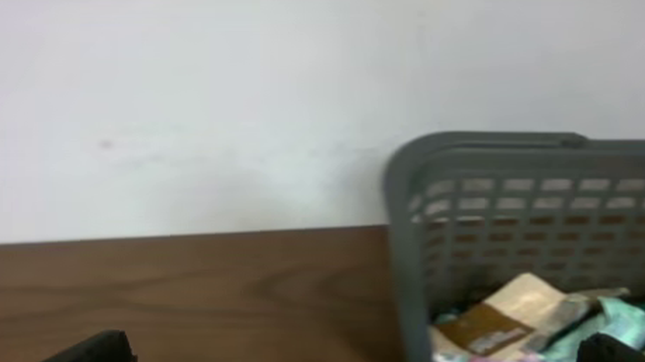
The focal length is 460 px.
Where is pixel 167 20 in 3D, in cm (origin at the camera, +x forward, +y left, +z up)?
(46.9, 15.3, 16.0)

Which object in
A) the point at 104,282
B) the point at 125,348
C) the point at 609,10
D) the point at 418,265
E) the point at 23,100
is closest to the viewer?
the point at 125,348

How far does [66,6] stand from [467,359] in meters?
0.514

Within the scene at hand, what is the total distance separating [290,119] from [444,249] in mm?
237

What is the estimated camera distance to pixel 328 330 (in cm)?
55.7

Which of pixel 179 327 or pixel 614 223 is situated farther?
pixel 179 327

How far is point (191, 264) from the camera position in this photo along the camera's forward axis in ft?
2.094

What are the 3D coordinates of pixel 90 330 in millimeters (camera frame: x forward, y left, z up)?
(566, 281, -183)

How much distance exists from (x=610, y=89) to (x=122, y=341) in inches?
24.48

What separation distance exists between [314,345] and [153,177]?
0.968 ft

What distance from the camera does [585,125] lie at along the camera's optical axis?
584 millimetres

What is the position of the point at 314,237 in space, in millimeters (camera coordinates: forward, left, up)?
(668, 11, -84)

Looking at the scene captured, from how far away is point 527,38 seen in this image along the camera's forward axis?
1.628ft

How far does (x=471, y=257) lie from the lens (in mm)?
457

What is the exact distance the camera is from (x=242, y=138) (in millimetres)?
567

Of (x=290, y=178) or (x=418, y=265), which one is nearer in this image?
(x=418, y=265)

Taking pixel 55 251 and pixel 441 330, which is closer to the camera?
pixel 441 330

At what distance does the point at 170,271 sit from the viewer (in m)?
0.629

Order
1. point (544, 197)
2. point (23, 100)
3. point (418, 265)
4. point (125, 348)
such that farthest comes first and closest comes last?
1. point (23, 100)
2. point (544, 197)
3. point (418, 265)
4. point (125, 348)

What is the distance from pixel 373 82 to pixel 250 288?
0.308m

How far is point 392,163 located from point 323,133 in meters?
0.217

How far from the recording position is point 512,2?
0.469 metres

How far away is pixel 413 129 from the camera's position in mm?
571
